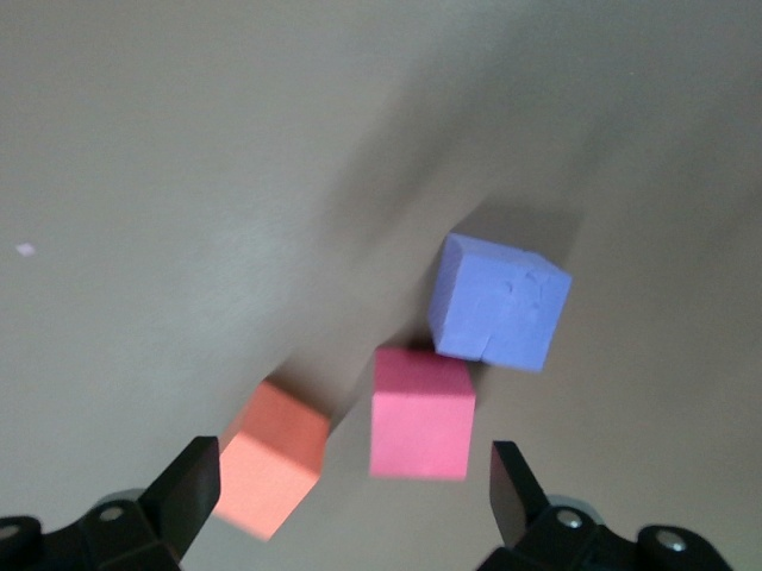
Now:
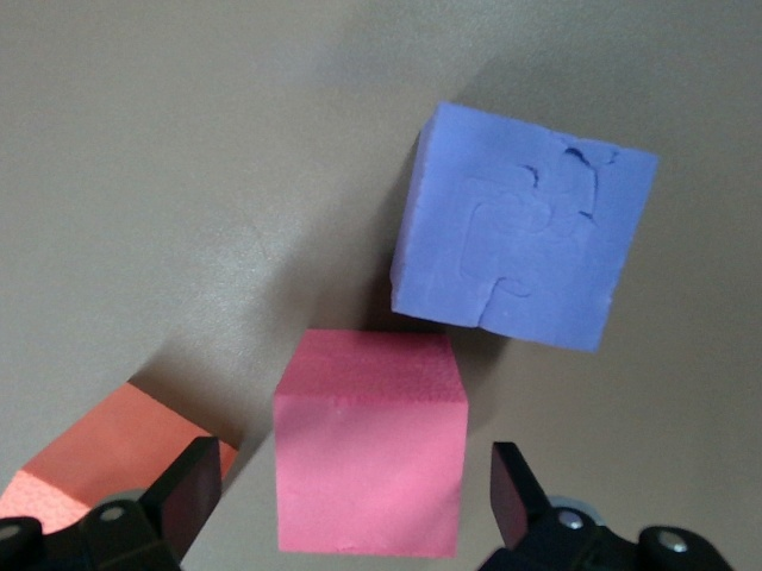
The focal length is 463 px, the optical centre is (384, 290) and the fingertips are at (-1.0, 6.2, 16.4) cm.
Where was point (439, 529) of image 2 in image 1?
[458, 465]
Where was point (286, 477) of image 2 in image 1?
[377, 436]
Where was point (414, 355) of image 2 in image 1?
[443, 367]
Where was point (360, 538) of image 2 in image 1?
[414, 468]
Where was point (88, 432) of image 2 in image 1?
[255, 412]
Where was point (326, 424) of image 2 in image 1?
[399, 409]
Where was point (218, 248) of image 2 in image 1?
[322, 300]
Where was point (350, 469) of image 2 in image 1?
[411, 432]
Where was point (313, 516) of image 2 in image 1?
[390, 457]
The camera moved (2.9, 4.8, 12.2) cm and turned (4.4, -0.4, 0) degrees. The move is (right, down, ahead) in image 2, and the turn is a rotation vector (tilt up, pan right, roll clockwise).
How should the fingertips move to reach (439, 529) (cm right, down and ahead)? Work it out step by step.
In image 1: (458, 465)
Lens distortion: small
Corrected for the turn = (458, 465) rotated by (-4.4, 0.4, 0) degrees = (464, 507)
Parallax in x = 464 - 439 = 25 px
Pixels from centre = 464 - 384 = 80 px
Depth = (focal length × move right - pixels from centre × move ahead) / parallax = (463 × 2.9 - 80 × 12.2) / 25 = (1342.7 - 976) / 25 = 366.7 / 25 = 14.7 cm
Right of the camera = (x - centre x) × depth / focal length = (439 - 384) × 14.7 / 463 = 1.7 cm
Down from the camera = (y - centre y) × depth / focal length = (529 - 290) × 14.7 / 463 = 7.6 cm
Offset = (right, down, depth) - fingertips = (1.7, 7.6, 14.7) - (-1.0, 6.2, 16.4) = (2.7, 1.4, -1.7) cm
Between the fingers? maybe
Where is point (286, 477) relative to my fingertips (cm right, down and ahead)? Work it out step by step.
In image 1: (377, 436)
Lens distortion: small
Corrected for the turn = (377, 436) rotated by (-4.4, 0.4, 0) degrees = (380, 476)
Parallax in x = 380 - 286 = 94 px
Pixels from centre = 380 - 384 = -4 px
Depth = (focal length × move right - pixels from centre × move ahead) / parallax = (463 × 2.9 - (-4) × 12.2) / 94 = (1342.7 - (-48.8)) / 94 = 1391.5 / 94 = 14.8 cm
Right of the camera = (x - centre x) × depth / focal length = (286 - 384) × 14.8 / 463 = -3.1 cm
Down from the camera = (y - centre y) × depth / focal length = (477 - 290) × 14.8 / 463 = 6.0 cm
Offset = (right, down, depth) - fingertips = (-3.1, 6.0, 14.8) - (-1.0, 6.2, 16.4) = (-2.1, -0.2, -1.6) cm
Between the fingers? maybe
